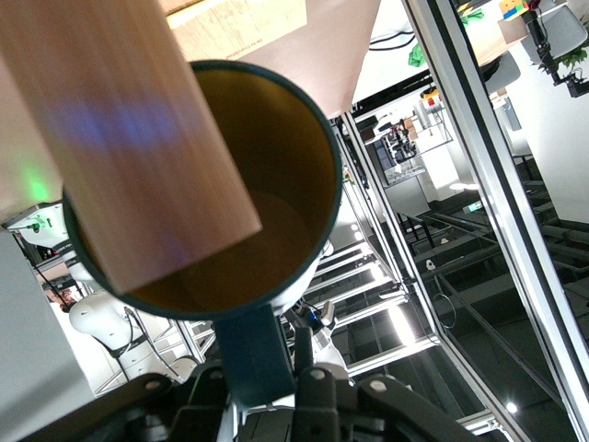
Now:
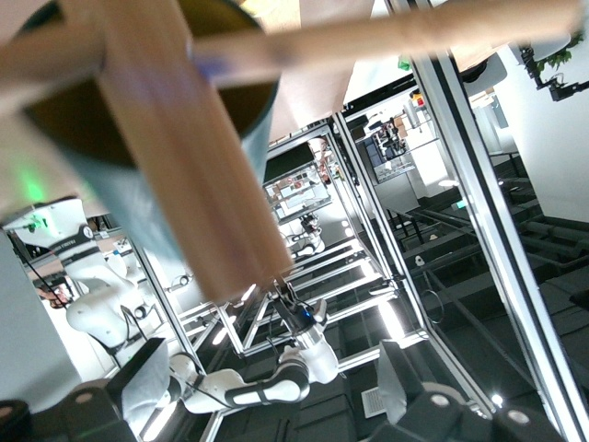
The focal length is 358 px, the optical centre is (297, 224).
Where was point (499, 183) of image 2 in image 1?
[518, 175]
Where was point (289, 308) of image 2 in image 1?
[296, 311]
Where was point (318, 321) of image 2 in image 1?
[326, 325]
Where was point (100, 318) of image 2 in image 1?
[103, 319]
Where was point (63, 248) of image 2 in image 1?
[67, 248]
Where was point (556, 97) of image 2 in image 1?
[574, 93]
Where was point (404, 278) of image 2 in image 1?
[415, 282]
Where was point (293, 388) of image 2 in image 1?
hidden
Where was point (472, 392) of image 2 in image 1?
[487, 400]
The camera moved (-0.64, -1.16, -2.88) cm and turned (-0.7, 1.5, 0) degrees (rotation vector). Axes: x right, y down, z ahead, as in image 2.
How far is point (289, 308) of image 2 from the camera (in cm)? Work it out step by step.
Same point in image 1: (296, 311)
Lens distortion: small
With the camera's turn undone = (296, 311) rotated by (0.7, -1.5, 0) degrees = (287, 306)
Disparity in x = 287 - 289 = -2 px, too small to triangulate
Depth by eye ≈ 106.5 cm
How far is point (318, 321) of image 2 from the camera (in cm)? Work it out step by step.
Same point in image 1: (326, 325)
Lens distortion: small
With the camera's turn undone = (326, 325) rotated by (0.7, -1.5, 0) degrees = (317, 320)
Disparity in x = 317 - 318 = -1 px, too small to triangulate
Depth by eye ≈ 110.1 cm
